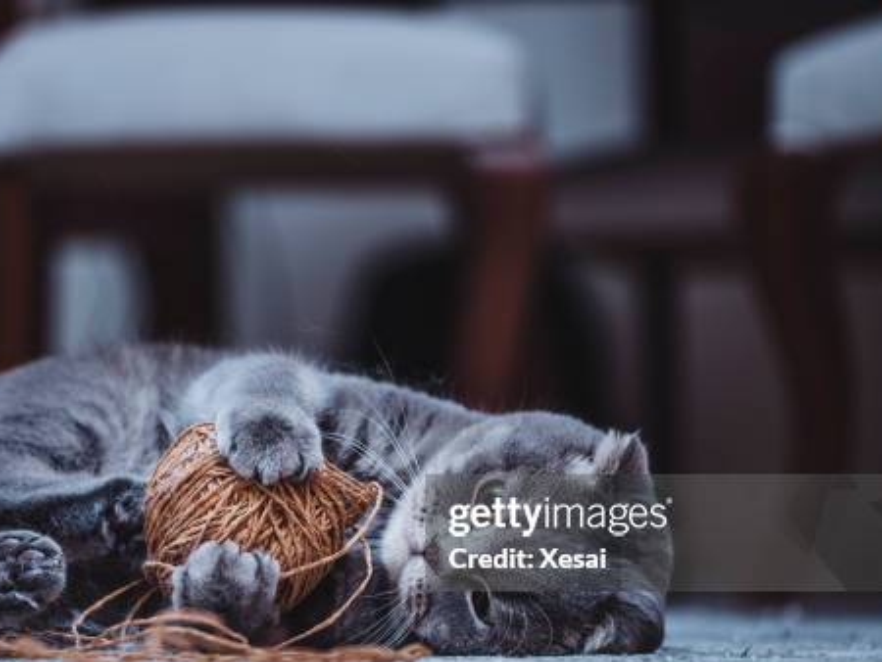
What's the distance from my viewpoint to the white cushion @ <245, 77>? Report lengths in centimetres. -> 147.7
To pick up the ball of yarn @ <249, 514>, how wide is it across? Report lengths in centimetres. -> 9.1
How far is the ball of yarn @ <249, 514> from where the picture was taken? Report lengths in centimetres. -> 100.5
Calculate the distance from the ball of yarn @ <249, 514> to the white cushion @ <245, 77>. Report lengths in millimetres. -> 548
